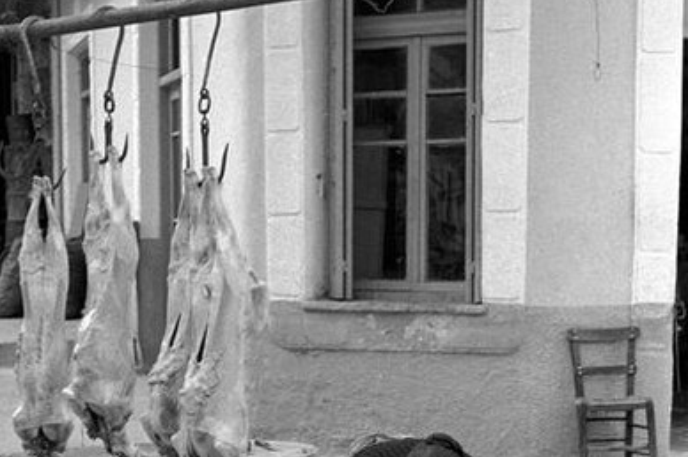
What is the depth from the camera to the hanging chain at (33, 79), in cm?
417.6
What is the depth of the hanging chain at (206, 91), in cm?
388.6
